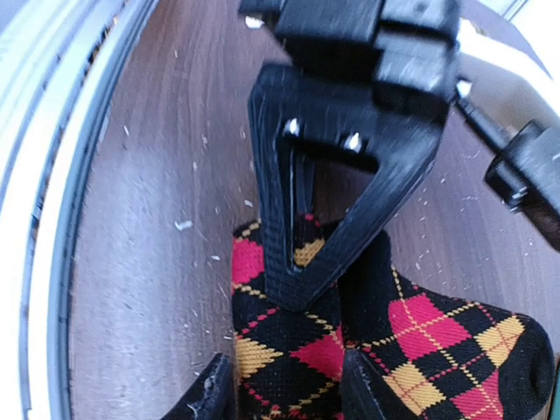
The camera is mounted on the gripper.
Operator: Determine whether pixel (407, 276) or pixel (90, 237) is closer to the camera.
Robot: Pixel (90, 237).
Operator: Which object, pixel (175, 54) or the metal rail at pixel (52, 175), has more distance to the camera?
Robot: Pixel (175, 54).
Operator: Please estimate how far the metal rail at pixel (52, 175) lies from pixel (320, 303).
Robot: 14.8cm.
Operator: Pixel (339, 217) or pixel (272, 298): which one is nearer the camera?
Robot: Pixel (272, 298).
Operator: Using depth, how far is pixel (272, 298) from pixel (175, 54)?
Robot: 16.8cm.
Operator: Does pixel (80, 116) appear deeper in the image than pixel (320, 303)? (Y/N)
Robot: Y.
Operator: Next, the distance between pixel (339, 217) and pixel (407, 276).
Robot: 5.1cm.
